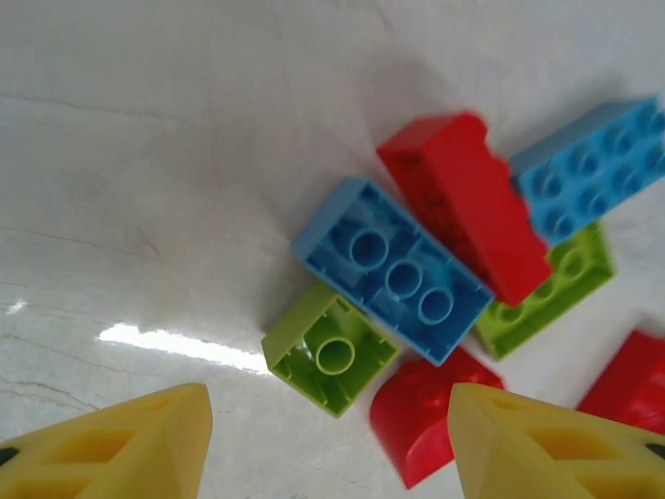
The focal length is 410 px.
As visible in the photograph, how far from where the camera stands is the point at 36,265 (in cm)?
12.0

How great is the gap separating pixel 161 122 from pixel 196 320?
0.064m

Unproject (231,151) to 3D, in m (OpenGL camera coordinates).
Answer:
(-0.030, 0.031, -0.128)

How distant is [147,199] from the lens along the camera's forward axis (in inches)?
4.89

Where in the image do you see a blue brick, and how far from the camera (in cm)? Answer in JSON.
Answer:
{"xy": [395, 272], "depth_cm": 13.2}

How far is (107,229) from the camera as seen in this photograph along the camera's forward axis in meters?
0.123

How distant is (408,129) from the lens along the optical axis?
0.136 metres

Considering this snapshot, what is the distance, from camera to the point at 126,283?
128 millimetres

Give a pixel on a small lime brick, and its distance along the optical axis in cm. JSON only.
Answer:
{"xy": [330, 359], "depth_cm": 13.3}

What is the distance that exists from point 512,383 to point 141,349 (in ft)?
0.511

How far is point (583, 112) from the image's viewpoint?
161mm

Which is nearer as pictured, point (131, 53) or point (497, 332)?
point (131, 53)

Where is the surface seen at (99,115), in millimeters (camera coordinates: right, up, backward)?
(-65, 39, -116)

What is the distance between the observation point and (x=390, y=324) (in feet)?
0.424

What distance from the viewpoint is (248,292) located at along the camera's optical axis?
140 millimetres

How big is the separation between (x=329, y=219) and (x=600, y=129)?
0.338 feet

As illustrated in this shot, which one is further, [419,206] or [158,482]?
[419,206]

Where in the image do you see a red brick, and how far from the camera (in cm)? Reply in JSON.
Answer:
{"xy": [468, 203], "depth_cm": 12.0}

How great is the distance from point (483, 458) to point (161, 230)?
0.349ft

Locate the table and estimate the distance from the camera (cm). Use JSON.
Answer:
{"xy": [156, 125], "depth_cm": 12.0}

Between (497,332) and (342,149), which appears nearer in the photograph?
(342,149)
